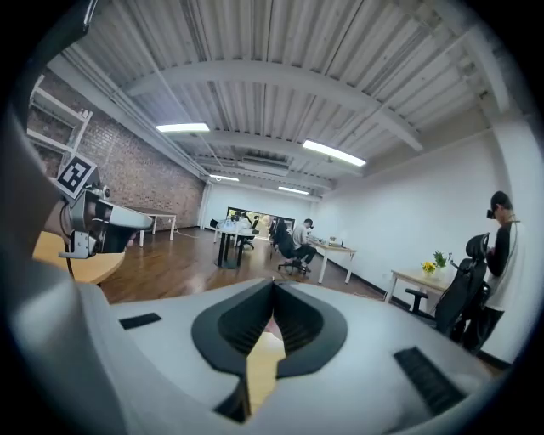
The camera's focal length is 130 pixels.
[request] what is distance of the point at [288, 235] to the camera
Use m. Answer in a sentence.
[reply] Measured from the camera, the point at [288, 235] is 2.25m away.
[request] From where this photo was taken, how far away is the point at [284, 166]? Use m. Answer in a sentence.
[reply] The point at [284, 166] has a depth from the camera of 3.22m.
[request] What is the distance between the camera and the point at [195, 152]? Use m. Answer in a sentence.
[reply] Measured from the camera, the point at [195, 152] is 3.37m away.
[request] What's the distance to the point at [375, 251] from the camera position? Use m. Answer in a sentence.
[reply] Looking through the camera, the point at [375, 251] is about 2.06m away.
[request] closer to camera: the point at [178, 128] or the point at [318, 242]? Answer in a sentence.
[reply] Weighing the point at [178, 128] against the point at [318, 242] for camera distance, the nearer is the point at [178, 128].
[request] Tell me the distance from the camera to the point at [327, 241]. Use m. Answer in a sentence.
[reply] The point at [327, 241] sits 2.54m from the camera.
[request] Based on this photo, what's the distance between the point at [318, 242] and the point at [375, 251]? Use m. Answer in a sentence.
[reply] distance from the point at [318, 242] to the point at [375, 251] is roughly 1.16m
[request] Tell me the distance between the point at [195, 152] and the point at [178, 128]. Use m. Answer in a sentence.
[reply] A straight line from the point at [195, 152] to the point at [178, 128] would be 2.18m long.
